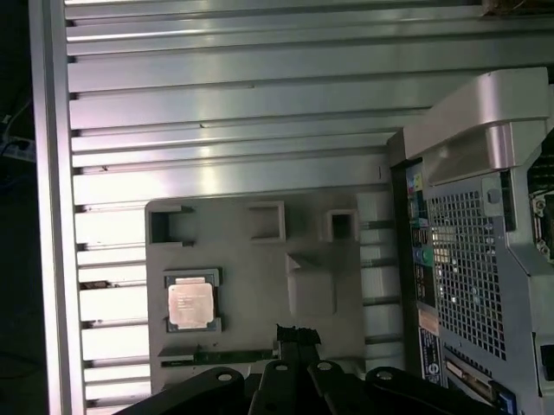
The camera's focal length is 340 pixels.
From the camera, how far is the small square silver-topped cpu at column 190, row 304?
~13.0 inches
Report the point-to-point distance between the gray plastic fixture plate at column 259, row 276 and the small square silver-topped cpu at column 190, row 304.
~2.9 inches
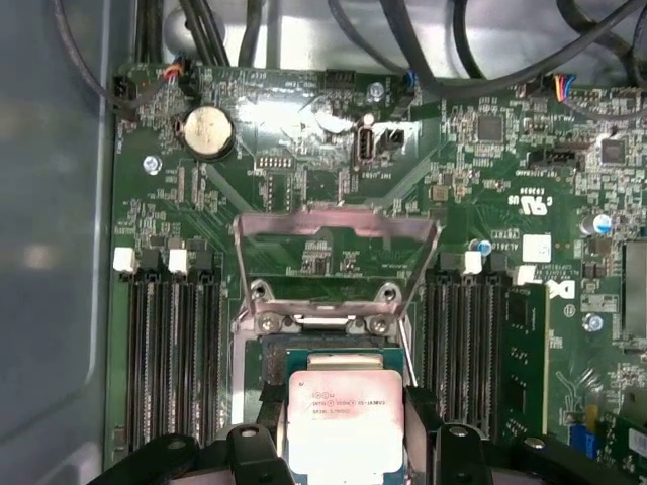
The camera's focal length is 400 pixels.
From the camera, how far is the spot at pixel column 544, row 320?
~5.7 inches
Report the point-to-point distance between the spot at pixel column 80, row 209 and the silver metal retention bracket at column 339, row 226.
~4.0 inches
